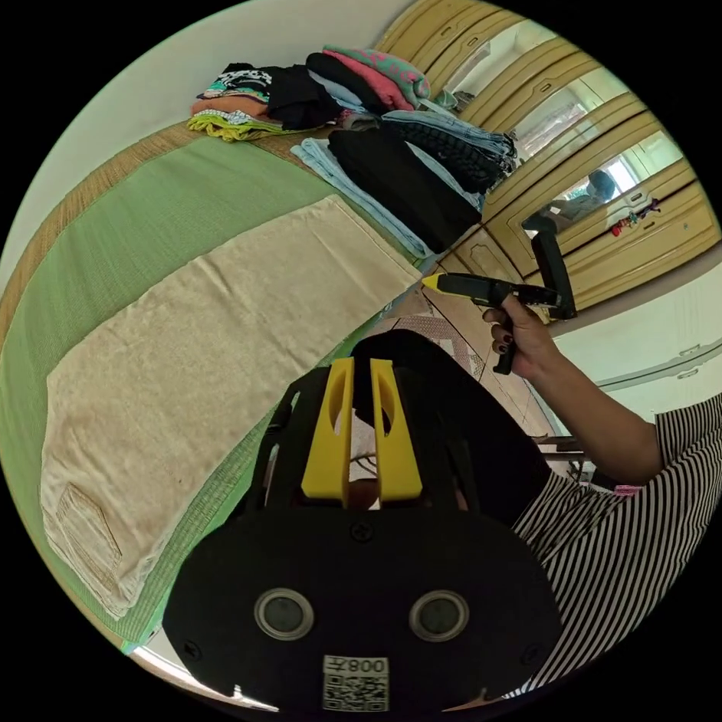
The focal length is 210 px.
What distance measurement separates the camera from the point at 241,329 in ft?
1.079

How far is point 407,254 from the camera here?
0.558 m

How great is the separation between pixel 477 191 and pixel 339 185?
722 millimetres

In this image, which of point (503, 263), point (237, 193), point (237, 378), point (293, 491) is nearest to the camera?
point (293, 491)

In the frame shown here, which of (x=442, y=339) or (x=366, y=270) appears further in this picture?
(x=442, y=339)

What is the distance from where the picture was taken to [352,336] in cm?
42.3

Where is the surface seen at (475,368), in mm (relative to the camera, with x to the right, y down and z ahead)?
(1016, 57, 1748)

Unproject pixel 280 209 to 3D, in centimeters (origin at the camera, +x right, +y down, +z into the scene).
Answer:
(-20.6, -38.6, 44.9)

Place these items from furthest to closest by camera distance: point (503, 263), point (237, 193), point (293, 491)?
point (503, 263) > point (237, 193) > point (293, 491)

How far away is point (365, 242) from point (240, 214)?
325 mm

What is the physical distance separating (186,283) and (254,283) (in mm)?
134

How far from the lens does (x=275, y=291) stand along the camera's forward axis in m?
0.389

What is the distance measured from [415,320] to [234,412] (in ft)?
4.878

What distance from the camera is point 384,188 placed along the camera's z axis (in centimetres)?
48.6

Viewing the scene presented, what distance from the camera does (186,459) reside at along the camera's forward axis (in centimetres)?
24.5

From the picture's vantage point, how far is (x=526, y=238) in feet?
3.852

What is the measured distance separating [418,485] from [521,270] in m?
2.028

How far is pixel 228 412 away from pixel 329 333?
22.7 centimetres

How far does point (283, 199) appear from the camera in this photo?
462 millimetres

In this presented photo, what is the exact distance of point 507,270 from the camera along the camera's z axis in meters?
1.486

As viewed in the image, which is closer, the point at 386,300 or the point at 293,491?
the point at 293,491

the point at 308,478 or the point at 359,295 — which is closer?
the point at 308,478

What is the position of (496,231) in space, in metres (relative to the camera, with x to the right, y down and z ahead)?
(1.045, -1.024, 1.305)
